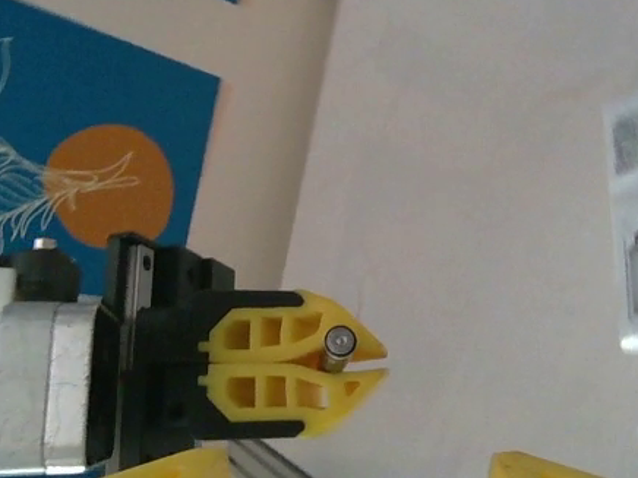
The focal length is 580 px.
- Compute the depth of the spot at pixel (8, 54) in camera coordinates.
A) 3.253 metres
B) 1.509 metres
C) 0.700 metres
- C)
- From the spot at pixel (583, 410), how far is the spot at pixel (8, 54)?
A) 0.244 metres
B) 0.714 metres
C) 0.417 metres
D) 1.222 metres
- B)
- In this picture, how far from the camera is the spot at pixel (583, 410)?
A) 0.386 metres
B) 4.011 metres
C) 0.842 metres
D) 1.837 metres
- A)
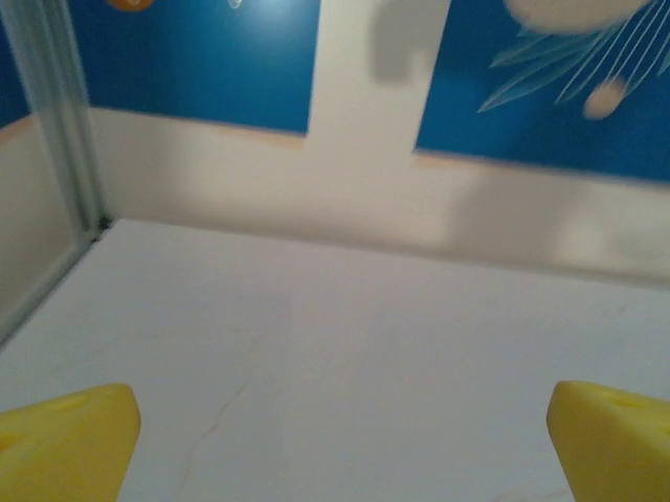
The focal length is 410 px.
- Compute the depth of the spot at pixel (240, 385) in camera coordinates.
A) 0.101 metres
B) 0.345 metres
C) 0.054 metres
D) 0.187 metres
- B)
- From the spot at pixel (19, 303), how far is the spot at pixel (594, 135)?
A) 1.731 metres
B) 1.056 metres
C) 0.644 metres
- C)
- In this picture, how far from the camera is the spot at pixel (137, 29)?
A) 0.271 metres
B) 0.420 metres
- B)
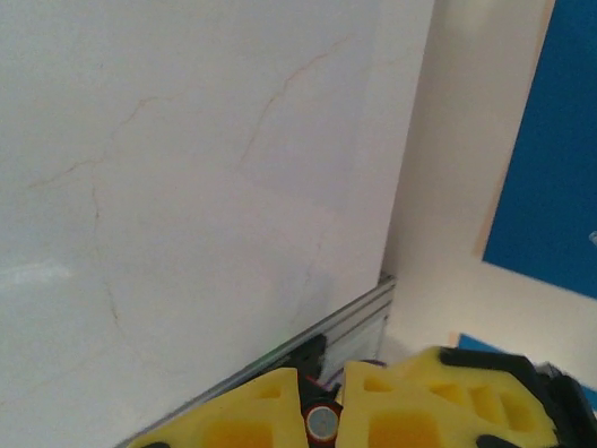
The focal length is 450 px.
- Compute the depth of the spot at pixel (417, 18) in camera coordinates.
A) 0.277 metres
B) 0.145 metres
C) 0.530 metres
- C)
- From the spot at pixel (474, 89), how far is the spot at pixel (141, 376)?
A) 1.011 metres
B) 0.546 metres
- B)
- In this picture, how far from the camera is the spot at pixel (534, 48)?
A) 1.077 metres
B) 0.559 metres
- B)
